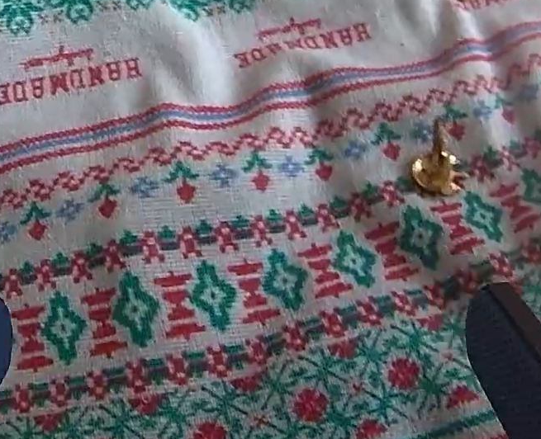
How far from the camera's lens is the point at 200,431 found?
0.356ft

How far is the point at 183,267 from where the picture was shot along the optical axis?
0.121 m

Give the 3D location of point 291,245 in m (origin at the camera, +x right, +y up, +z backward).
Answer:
(0.004, -0.006, -0.126)

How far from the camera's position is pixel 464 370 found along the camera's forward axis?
0.384ft

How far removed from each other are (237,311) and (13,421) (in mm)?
51

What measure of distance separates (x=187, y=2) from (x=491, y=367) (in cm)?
11.4

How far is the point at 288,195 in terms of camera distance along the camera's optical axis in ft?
0.426

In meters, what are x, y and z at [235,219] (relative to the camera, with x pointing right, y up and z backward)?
(-0.007, 0.000, -0.126)

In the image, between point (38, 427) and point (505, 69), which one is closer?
point (38, 427)

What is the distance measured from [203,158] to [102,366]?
0.049 meters

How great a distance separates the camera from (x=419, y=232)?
0.422 feet

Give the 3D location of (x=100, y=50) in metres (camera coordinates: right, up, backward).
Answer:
(-0.041, 0.040, -0.136)

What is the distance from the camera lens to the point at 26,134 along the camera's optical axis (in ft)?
0.418

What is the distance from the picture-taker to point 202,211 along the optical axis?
125mm

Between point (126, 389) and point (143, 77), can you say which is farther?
point (143, 77)

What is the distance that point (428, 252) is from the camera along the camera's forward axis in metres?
0.127

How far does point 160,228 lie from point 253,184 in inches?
0.88

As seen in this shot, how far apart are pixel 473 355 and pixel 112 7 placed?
0.112 meters

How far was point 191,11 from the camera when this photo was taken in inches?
5.79

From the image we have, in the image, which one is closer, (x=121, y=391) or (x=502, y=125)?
(x=121, y=391)
